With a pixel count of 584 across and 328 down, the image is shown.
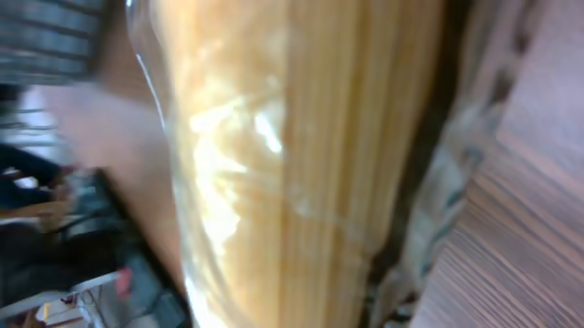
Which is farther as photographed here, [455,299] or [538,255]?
[455,299]

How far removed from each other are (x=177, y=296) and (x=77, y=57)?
0.388m

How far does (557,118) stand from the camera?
0.195 m

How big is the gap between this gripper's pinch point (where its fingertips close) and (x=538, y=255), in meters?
0.202

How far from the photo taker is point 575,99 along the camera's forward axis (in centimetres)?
19.1

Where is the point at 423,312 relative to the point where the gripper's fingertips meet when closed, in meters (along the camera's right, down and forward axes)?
(0.110, 0.088, 0.144)

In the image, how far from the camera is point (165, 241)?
16.91 inches

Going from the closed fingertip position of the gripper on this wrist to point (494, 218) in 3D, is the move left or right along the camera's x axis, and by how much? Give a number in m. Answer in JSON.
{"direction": "right", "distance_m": 0.149}

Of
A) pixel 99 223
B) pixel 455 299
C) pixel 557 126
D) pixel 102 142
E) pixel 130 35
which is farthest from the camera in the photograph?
pixel 102 142

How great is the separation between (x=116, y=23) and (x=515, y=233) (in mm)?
568

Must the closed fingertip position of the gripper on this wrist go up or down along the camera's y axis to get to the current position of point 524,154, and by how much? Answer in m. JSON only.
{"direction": "up", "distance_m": 0.041}

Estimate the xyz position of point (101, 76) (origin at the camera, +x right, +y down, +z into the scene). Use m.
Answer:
(-0.322, -0.149, 0.504)

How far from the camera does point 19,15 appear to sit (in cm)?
37.4

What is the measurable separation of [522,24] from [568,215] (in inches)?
5.26

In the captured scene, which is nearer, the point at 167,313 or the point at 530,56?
the point at 530,56

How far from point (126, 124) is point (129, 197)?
12.2 centimetres

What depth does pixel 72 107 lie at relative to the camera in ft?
1.999

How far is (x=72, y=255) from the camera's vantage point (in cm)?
36.1

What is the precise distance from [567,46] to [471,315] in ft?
0.653

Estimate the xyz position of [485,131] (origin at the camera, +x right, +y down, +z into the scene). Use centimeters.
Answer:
(14.5, -2.3, 21.6)

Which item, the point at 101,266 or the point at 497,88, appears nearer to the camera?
the point at 497,88

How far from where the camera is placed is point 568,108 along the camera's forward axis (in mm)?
193

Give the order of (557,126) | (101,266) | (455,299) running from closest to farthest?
(557,126) < (455,299) < (101,266)

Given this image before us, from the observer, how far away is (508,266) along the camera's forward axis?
0.209 metres

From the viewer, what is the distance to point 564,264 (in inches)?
7.60

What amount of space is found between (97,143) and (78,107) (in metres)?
0.115

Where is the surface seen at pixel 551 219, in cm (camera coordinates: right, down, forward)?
(17.6, 3.8, 19.6)
